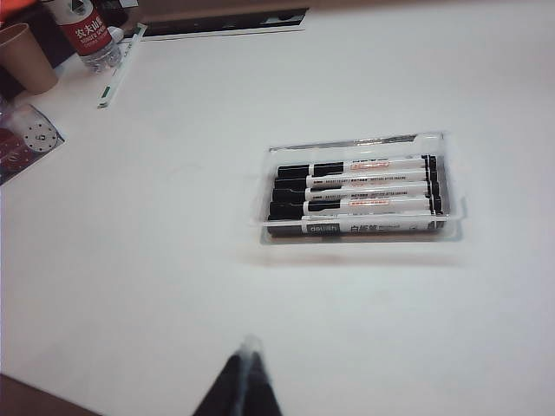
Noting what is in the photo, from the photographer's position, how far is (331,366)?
269 mm

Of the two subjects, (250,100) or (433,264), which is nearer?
(433,264)

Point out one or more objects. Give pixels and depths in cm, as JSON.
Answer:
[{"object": "packaging box", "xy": [361, 144], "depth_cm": 37.0}, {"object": "markers", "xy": [355, 195], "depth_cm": 34.3}]

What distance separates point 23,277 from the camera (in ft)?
1.298

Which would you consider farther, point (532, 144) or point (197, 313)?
point (532, 144)

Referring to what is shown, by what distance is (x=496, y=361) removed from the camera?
24.7 centimetres

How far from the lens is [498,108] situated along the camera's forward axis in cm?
39.0

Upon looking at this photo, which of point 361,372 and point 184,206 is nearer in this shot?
point 361,372

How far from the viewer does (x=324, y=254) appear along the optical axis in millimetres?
328

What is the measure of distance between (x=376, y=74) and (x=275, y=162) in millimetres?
174

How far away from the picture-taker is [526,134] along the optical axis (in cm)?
36.0

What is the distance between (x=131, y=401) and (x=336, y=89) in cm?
38.2

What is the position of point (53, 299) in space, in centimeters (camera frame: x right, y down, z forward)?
(-21.3, 8.6, 36.8)

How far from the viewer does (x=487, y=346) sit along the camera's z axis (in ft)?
0.833

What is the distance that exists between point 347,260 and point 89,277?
9.53 inches

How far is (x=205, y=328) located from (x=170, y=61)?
1.566ft

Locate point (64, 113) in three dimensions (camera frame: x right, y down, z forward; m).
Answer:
(-0.333, -0.142, 0.605)

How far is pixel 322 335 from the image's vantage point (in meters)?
0.284
